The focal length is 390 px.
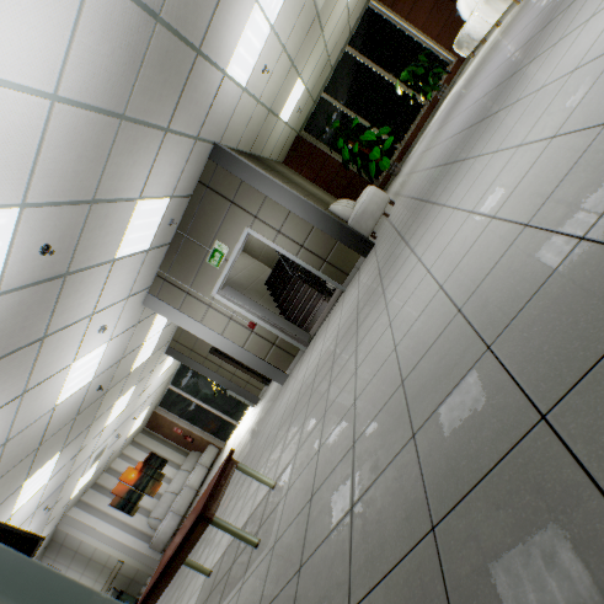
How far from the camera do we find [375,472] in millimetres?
1797

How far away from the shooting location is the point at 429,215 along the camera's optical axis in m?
4.06

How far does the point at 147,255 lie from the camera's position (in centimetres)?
704

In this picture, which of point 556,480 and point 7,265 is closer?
point 556,480

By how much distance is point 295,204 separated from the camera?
23.5 feet

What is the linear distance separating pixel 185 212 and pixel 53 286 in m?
3.09

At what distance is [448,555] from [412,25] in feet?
45.0

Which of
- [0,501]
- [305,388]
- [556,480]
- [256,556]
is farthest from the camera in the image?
[0,501]

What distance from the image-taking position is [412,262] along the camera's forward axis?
3.58m

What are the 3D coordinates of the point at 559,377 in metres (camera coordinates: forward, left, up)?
(1.07, -0.73, -0.22)

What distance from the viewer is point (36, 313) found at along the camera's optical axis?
4909 mm

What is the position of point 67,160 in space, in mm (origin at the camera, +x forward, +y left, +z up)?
(4020, 2240, 1338)

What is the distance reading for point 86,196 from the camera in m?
4.60

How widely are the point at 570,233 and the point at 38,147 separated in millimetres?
4077

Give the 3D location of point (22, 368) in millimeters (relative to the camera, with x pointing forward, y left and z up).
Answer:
(5299, 3623, -889)

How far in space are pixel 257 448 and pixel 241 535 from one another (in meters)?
3.37

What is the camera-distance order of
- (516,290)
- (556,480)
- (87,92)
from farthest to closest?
(87,92) > (516,290) > (556,480)

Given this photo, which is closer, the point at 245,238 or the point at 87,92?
the point at 87,92

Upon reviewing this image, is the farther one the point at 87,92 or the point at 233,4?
the point at 233,4

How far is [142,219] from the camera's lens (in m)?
6.13

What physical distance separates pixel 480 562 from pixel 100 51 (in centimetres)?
451

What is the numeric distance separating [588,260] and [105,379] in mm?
9126

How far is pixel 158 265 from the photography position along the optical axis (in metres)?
7.77
